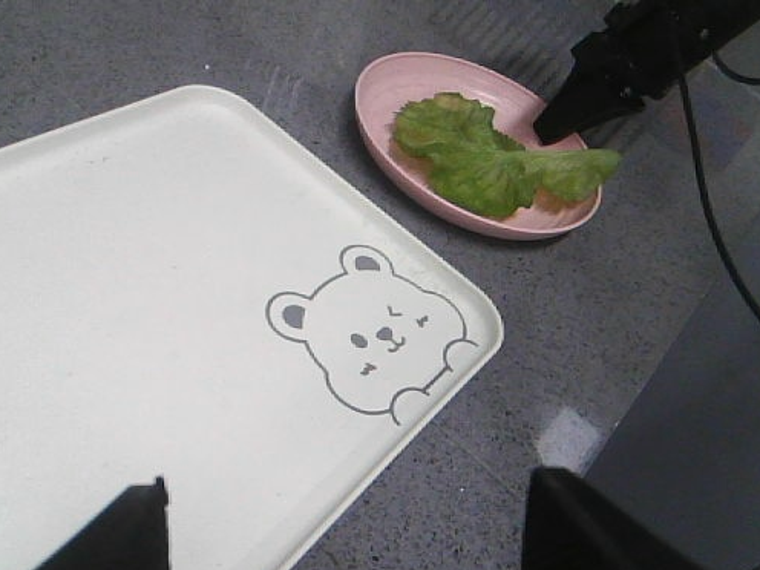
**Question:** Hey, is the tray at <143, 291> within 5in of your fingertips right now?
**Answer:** No.

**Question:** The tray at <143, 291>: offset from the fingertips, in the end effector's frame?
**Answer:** Left 3.9in; down 2.1in; forward 10.9in.

